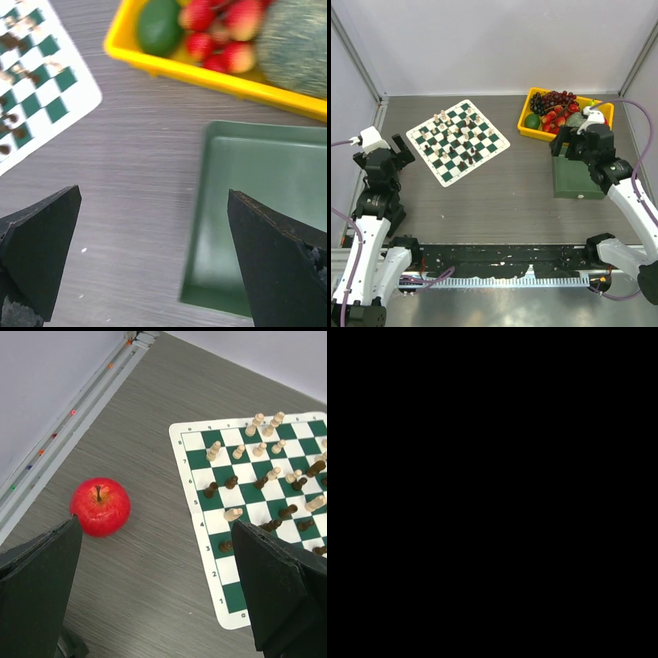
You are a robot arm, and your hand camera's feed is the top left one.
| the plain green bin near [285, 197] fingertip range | 9.1 inches |
